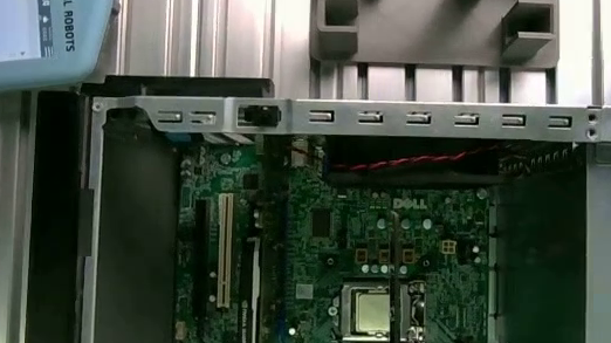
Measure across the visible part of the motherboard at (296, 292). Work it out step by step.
True size ≈ 24.5 cm
Endpoints: (175, 292), (488, 294)
Size in pixels = sqrt((488 - 175)^2 + (294 - 292)^2) = 313 px
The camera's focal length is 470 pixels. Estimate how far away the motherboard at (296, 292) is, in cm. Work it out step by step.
Distance from the camera = focal length * true size / size in pixels = 470 * 24.5 / 313 = 36.8 cm
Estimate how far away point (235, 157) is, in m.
0.366
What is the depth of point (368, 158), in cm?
22.6
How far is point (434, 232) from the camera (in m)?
0.367
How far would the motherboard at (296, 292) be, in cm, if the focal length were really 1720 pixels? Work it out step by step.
Distance from the camera = focal length * true size / size in pixels = 1720 * 24.5 / 313 = 134.6 cm
